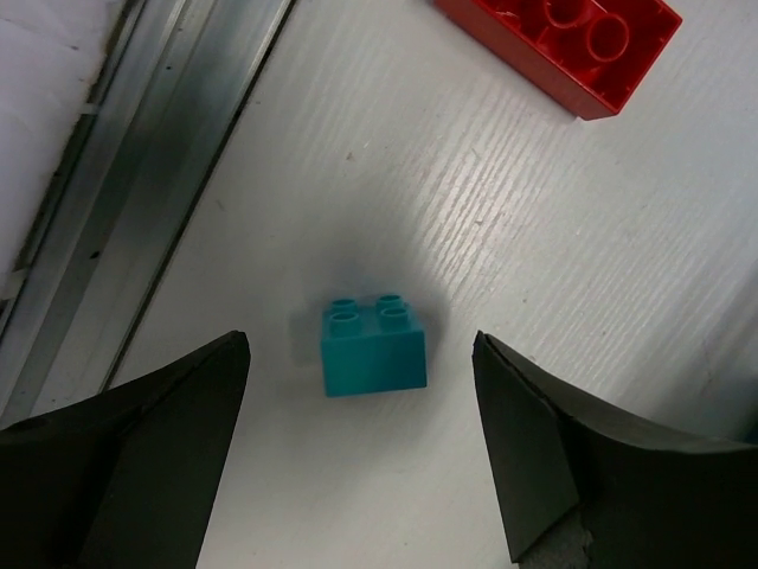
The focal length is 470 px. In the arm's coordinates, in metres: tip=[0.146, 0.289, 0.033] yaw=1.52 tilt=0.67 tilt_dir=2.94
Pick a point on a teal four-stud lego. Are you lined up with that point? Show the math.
Teal four-stud lego: at (372, 343)
Where the gripper would land if lowered straight down: (359, 343)
Gap right in the image: about 0.003 m
Gap up in the image: about 0.003 m
Image right, in the arm's axes = (cos(yaw), sin(yaw)) = (cos(1.52), sin(1.52)) = (0.051, 0.999)
Image up, in the arm's axes = (-sin(yaw), cos(yaw)) = (-0.999, 0.051)
Move = gap right * image right + gap up * image up = 0.003 * (0.051, 0.999) + 0.003 * (-0.999, 0.051) = (-0.003, 0.003) m
Goal = tip + move = (0.146, 0.289) + (-0.003, 0.003) = (0.143, 0.292) m
Length of the move = sqrt((-0.003)^2 + 0.003^2) = 0.004 m
Lined up (within 0.02 m)? 0.004 < 0.02, so yes
